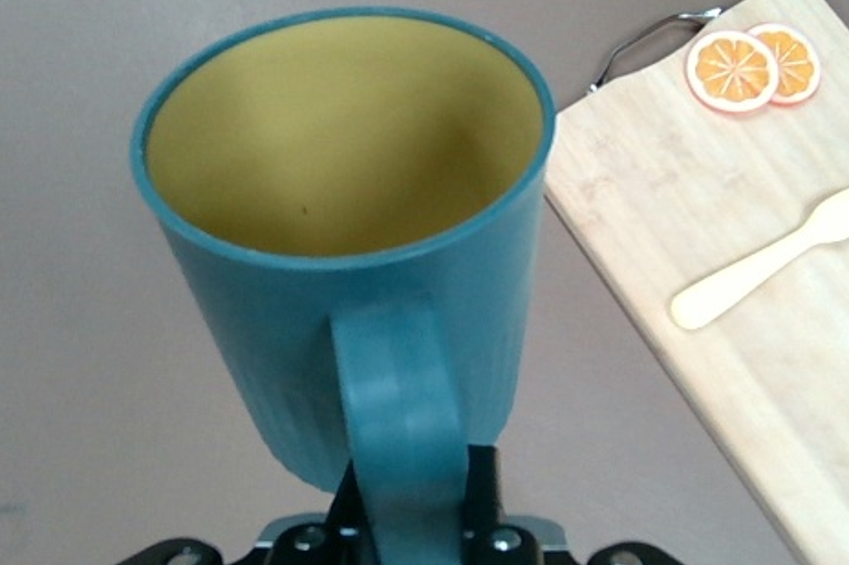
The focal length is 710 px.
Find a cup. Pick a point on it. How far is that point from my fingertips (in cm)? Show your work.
Where the fingertips would meet: pixel (424, 515), depth ≈ 16.4 cm
Cup: pixel (339, 165), depth ≈ 18.9 cm
Forward = object depth - fingertip depth = 18.9 - 16.4 = 2.5 cm
Right of the fingertips ≈ -2.4 cm
Down from the fingertips ≈ -8.4 cm
Straight-line distance = √(forward² + right² + down²) = √(2.5² + (-2.4)² + (-8.4)²) = 9.1 cm
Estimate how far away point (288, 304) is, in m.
0.127
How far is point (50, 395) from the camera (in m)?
0.395
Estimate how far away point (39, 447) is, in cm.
38.8
